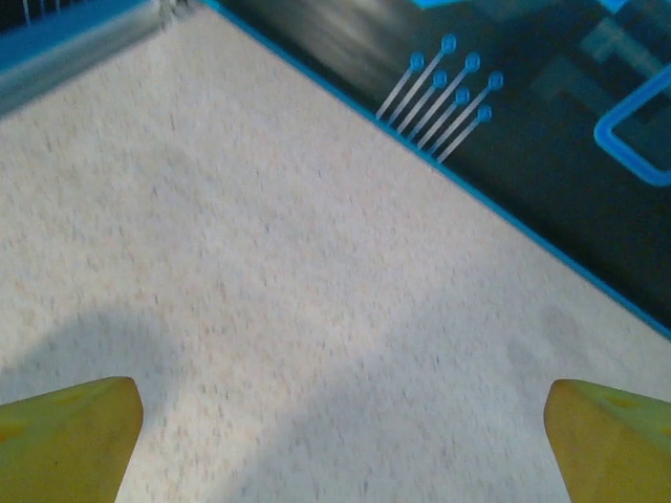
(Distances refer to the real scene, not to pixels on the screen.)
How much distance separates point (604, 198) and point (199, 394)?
56.9cm

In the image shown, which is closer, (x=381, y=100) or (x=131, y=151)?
(x=131, y=151)

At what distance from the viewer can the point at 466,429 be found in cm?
37.9

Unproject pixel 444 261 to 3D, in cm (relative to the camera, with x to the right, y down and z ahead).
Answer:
(12.8, 1.2, 48.2)

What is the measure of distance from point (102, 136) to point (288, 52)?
30.5 cm

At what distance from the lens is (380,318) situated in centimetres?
39.8

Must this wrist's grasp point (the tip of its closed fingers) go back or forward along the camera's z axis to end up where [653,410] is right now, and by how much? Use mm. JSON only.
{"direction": "back", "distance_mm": 20}

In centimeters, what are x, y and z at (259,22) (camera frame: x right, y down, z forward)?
(-10.3, -31.0, 54.9)

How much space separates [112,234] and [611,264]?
68.1 cm

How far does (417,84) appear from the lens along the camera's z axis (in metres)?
0.54

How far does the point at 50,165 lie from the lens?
323 millimetres

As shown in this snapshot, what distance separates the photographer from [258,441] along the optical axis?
29.3cm

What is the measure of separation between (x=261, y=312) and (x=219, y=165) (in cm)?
15.7

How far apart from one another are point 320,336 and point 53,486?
29.5cm

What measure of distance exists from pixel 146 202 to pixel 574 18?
472 millimetres

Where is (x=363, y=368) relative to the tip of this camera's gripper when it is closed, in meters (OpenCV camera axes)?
(0.023, 0.070, 0.268)

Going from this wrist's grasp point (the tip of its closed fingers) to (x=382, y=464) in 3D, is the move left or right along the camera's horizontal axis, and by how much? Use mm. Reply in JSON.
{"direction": "right", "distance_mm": 36}

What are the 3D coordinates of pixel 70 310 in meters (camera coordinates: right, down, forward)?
(-0.183, 0.041, 0.279)

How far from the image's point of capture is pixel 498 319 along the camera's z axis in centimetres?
47.6

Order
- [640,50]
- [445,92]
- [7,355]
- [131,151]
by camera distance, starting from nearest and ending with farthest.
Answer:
[7,355] < [131,151] < [640,50] < [445,92]

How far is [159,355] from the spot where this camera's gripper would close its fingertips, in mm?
239

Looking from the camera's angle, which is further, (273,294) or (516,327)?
(516,327)

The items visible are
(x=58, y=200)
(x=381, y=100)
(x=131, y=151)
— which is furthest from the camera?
(x=381, y=100)

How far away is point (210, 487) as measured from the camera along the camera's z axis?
0.871ft

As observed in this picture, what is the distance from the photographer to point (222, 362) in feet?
1.01

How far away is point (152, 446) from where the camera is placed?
26.2 centimetres

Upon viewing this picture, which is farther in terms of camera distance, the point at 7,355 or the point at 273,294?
the point at 273,294
